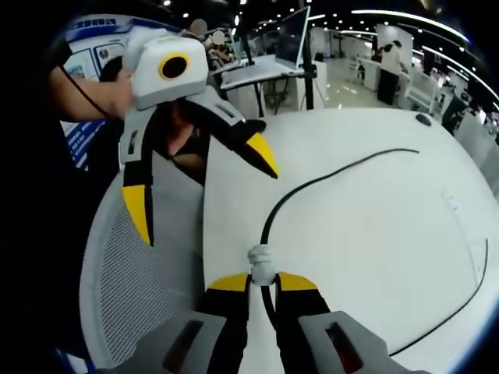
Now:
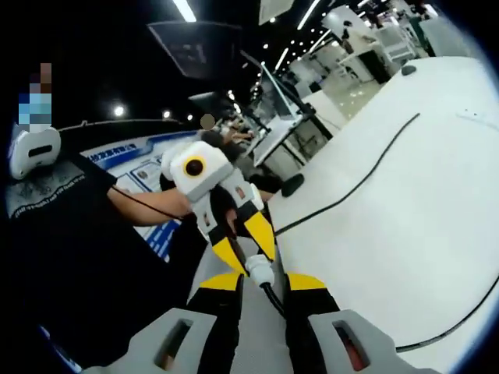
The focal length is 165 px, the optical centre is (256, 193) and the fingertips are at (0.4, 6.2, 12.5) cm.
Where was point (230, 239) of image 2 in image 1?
[146, 190]
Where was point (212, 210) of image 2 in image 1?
[144, 135]
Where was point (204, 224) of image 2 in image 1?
[127, 146]
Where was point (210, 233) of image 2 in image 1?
[128, 164]
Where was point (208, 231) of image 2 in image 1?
[126, 161]
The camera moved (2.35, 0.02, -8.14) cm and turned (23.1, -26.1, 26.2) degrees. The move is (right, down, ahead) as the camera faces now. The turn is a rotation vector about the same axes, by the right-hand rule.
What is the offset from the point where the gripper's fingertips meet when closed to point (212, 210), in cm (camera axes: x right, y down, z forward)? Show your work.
Match in image 1: (144, 135)
Lens distortion: too large to triangulate
Estimated depth ≈ 19.3 cm
Right of the camera ≈ -5.3 cm
Down from the camera ≈ 2.1 cm
From the fingertips = (right, down, depth) − fingertips = (-5.3, 2.1, 19.3) − (0.4, 6.2, 12.5) = (-5.7, -4.1, 6.8) cm
If I closed now, would that point be between the fingertips? no
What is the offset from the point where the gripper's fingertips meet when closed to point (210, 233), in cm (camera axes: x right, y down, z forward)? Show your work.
Match in image 1: (128, 164)
Lens distortion: noticeable, but triangulation still works here
Without the rotation = (128, 164) rotated by (-23.1, 26.1, -26.2) degrees = (231, 266)
Disparity in y = 266 − 233 = 33 px
Pixels from centre = 266 − 193 = 73 px
Depth = (focal length × move down − pixels from centre × move ahead) / disparity = (165 × 0.02 − 73 × (-8.14)) / 33 = (3.3 − (-594.22)) / 33 = 597.52 / 33 = 18.1 cm
Right of the camera ≈ -5.3 cm
Down from the camera ≈ 4.6 cm
From the fingertips = (right, down, depth) − fingertips = (-5.3, 4.6, 18.1) − (0.4, 6.2, 12.5) = (-5.7, -1.6, 5.6) cm
If I closed now, would that point be between the fingertips? no
